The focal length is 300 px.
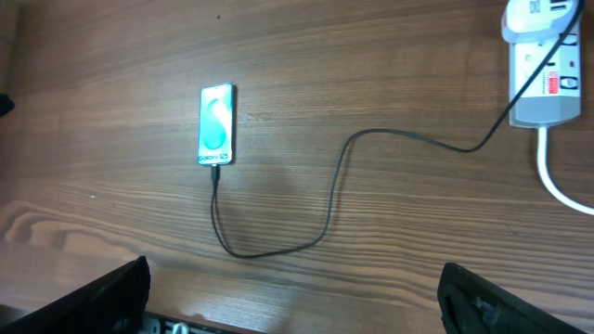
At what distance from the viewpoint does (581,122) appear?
14.07 inches

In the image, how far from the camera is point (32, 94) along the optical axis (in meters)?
0.76

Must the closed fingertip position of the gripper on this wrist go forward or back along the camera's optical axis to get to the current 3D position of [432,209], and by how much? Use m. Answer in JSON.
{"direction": "forward", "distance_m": 0.307}

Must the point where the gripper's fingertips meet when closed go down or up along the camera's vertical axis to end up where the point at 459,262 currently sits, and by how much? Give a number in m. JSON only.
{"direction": "down", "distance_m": 0.088}

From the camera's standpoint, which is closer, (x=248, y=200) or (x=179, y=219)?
(x=248, y=200)

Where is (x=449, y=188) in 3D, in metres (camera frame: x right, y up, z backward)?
(0.207, -0.030, -0.397)

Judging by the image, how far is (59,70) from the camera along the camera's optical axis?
73.5 cm

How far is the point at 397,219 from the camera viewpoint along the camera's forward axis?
1.361ft

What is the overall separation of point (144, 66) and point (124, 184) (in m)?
0.25

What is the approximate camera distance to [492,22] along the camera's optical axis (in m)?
0.41

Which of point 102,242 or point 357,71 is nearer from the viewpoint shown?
point 357,71

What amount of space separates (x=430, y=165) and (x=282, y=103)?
0.25 meters

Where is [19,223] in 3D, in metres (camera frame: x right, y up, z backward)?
(-0.653, -0.135, -0.708)

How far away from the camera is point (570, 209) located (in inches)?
13.77

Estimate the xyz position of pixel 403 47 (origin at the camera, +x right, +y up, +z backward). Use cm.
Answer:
(16.3, 17.6, -44.5)

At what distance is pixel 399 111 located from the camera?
43.4 cm

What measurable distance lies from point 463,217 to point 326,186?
188mm

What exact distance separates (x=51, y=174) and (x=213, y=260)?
1.588 feet

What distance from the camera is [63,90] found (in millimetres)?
720

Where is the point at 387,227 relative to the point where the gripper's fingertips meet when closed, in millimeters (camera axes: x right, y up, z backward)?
(130, -51, -323)

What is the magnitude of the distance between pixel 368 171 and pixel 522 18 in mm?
255

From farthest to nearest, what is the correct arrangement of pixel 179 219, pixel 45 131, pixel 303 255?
pixel 45 131 > pixel 179 219 > pixel 303 255

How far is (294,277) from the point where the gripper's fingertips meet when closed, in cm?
38.4

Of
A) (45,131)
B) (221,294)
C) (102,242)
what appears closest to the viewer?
(221,294)

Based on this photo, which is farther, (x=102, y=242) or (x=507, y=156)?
(x=102, y=242)

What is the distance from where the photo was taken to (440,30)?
43.0 centimetres

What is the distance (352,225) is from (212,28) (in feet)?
1.49
